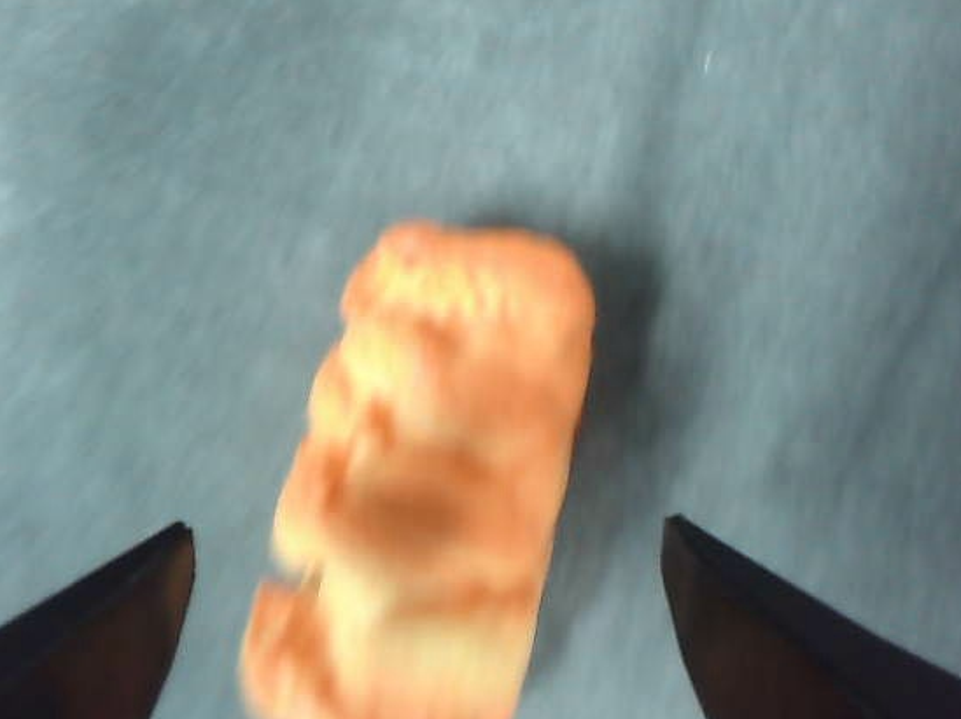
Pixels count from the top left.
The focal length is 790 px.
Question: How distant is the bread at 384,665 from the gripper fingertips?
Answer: 0.036 m

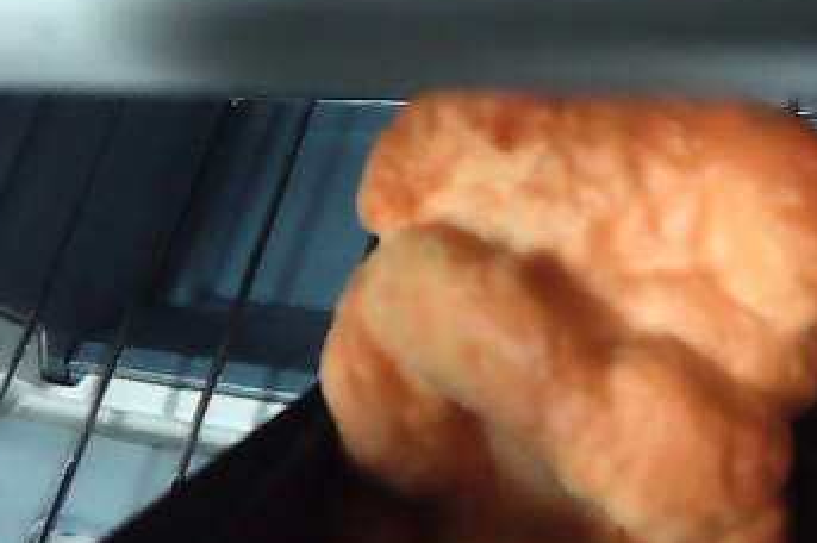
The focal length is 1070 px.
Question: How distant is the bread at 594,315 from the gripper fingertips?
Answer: 0.033 m

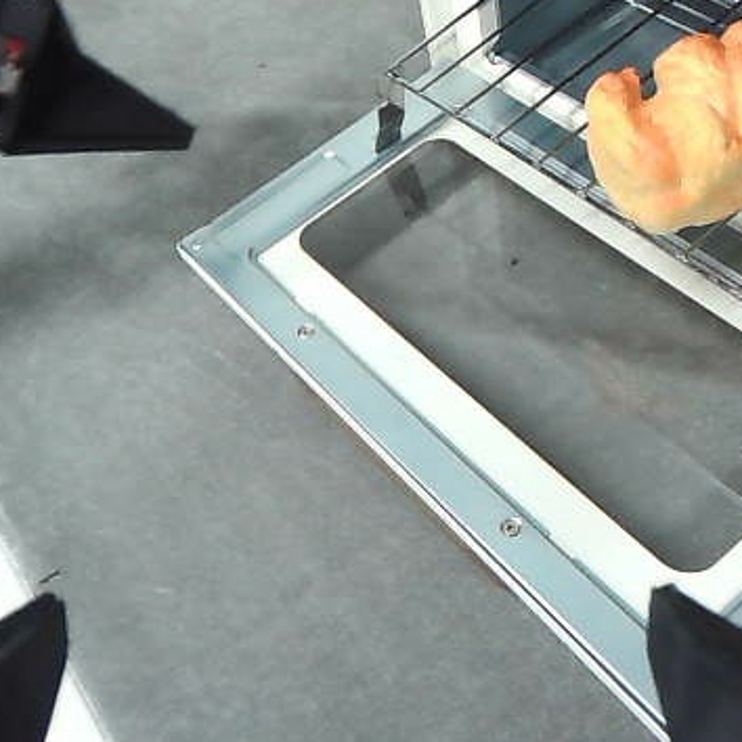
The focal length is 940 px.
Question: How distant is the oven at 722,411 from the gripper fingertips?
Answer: 0.291 m

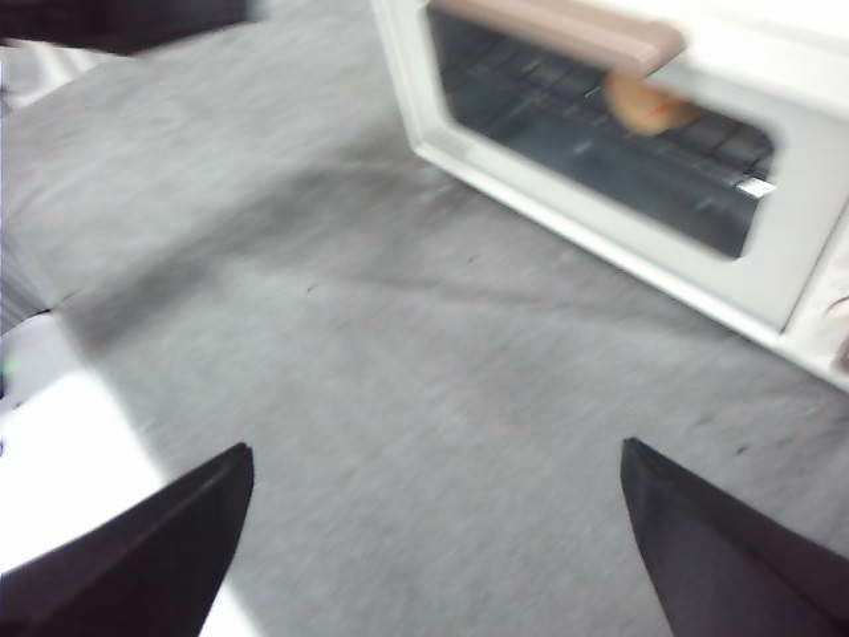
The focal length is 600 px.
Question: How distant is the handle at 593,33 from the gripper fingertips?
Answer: 0.205 m

